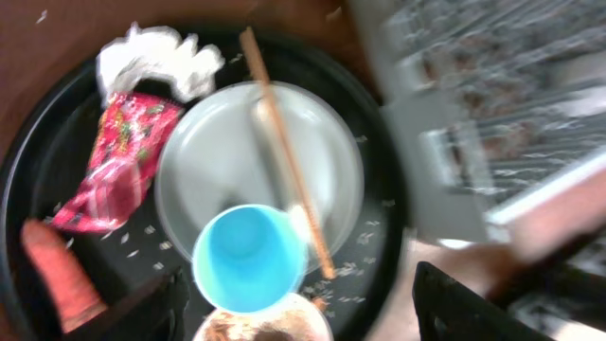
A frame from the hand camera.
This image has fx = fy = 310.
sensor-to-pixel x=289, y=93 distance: 29 centimeters.
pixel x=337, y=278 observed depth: 32 centimeters.
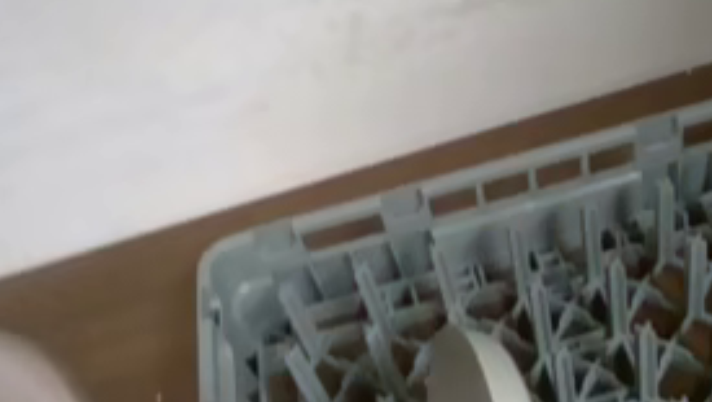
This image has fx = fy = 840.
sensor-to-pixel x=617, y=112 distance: 75 centimeters.
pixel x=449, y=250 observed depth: 64 centimeters.
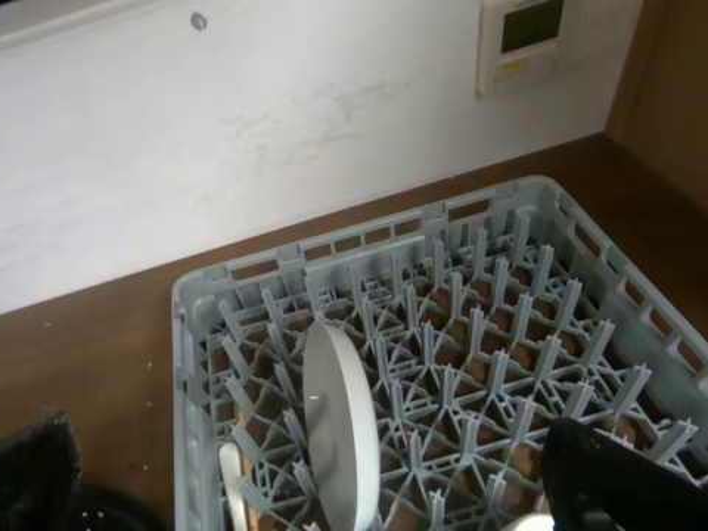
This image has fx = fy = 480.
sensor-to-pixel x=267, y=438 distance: 52 centimeters.
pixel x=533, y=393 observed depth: 52 centimeters.
